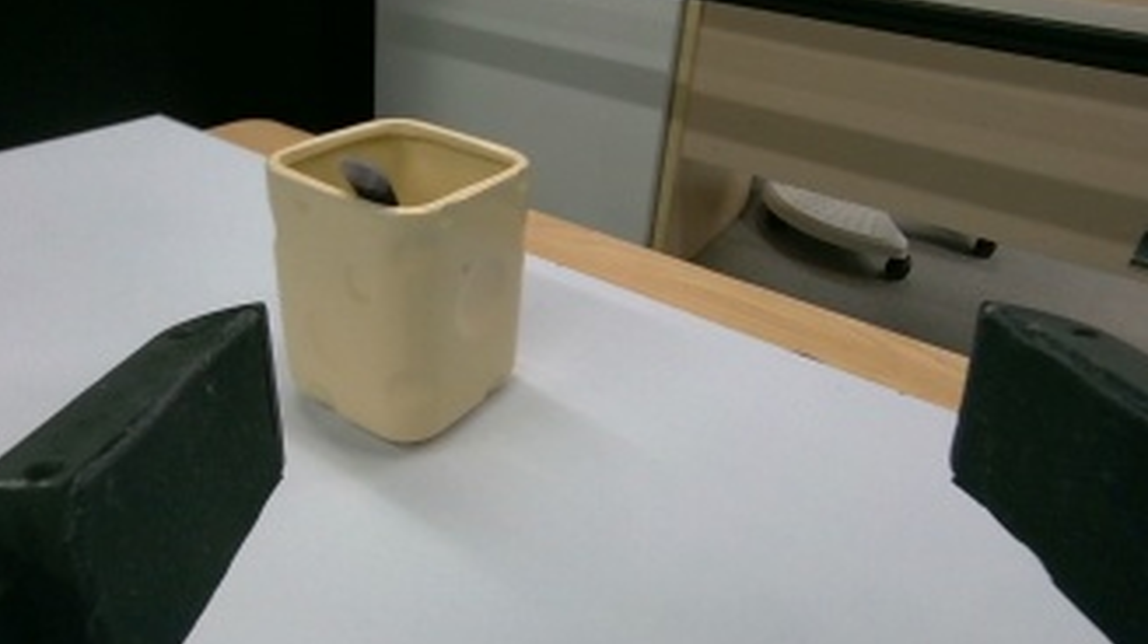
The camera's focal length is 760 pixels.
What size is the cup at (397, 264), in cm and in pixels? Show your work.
True size: about 13.8 cm
Opposite edges: (397, 120), (397, 442)
Apparent size = 442 - 120 = 322 px
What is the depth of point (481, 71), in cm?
172.0
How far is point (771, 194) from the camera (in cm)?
202.5
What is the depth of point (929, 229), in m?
2.110
